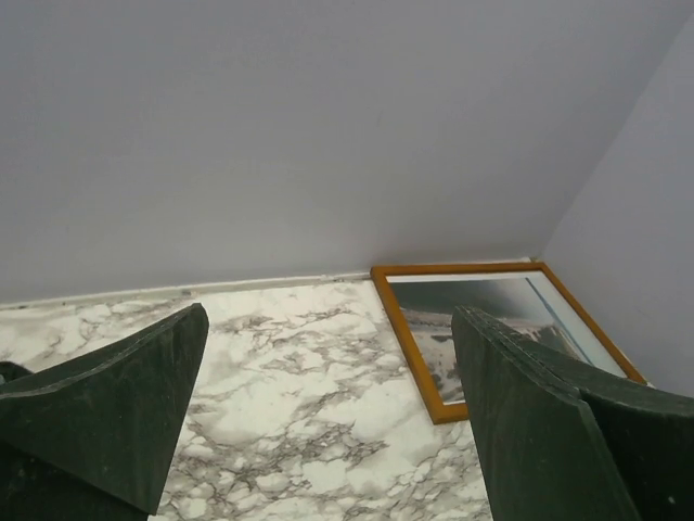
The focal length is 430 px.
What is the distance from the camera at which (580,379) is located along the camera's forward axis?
0.084m

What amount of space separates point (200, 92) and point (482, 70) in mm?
415

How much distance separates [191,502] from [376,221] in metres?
0.525

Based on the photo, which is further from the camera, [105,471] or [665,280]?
[665,280]

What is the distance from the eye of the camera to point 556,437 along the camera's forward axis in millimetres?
79

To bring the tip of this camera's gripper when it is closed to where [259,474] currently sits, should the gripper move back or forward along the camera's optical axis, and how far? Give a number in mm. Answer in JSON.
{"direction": "forward", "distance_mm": 380}

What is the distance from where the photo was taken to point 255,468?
0.533 meters

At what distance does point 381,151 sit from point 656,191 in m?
0.535

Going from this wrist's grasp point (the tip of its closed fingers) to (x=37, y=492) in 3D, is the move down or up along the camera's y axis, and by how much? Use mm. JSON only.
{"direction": "down", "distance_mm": 18}

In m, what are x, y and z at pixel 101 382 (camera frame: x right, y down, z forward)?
(-0.050, 0.024, 0.085)

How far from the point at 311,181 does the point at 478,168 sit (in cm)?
32.1

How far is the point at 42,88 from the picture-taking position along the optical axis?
0.477 metres

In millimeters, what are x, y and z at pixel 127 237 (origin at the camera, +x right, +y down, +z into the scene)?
(-340, -43, 644)

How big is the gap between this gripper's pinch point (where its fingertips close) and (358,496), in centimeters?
47.1

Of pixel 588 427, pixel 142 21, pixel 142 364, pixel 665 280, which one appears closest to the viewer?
pixel 588 427

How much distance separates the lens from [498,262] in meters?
1.013

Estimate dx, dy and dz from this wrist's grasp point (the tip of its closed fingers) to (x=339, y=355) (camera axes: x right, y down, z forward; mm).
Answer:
(-10, 128, 545)

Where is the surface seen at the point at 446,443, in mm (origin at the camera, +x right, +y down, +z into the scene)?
(140, 258, 613)

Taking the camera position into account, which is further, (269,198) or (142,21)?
(269,198)

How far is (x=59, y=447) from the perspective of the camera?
0.072m

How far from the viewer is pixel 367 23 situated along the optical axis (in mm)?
542

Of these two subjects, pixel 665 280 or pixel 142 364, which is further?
pixel 665 280

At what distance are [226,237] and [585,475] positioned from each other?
26.99 inches

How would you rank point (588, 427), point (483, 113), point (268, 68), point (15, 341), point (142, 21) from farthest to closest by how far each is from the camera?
point (483, 113) > point (15, 341) > point (268, 68) > point (142, 21) > point (588, 427)

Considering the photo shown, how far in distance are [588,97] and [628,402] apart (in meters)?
0.847

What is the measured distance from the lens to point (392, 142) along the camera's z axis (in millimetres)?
683

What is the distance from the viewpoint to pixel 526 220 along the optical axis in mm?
945
